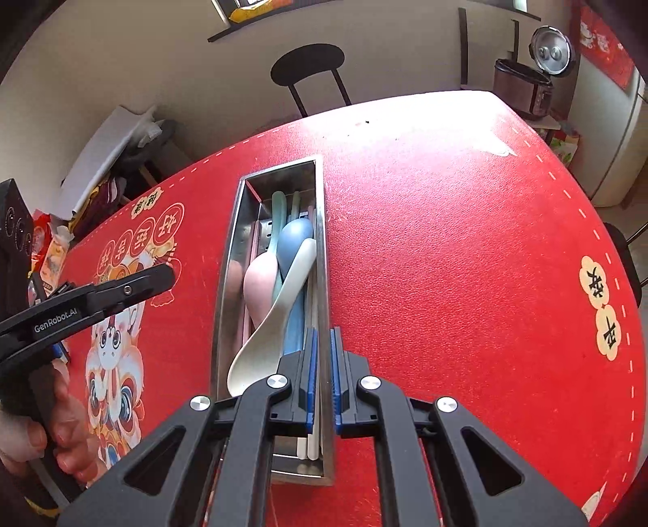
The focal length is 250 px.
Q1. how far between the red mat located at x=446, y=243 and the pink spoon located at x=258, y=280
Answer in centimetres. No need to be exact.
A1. roughly 17 cm

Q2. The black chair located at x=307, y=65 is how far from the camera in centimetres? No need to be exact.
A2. roughly 59 cm

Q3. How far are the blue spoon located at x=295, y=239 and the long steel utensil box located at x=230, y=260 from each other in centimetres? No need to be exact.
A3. roughly 6 cm

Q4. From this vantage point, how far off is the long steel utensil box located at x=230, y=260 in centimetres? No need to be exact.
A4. roughly 22 cm

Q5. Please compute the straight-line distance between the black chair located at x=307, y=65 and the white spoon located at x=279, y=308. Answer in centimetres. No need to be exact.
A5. roughly 78 cm

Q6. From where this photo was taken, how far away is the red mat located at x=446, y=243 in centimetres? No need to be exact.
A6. roughly 21 cm

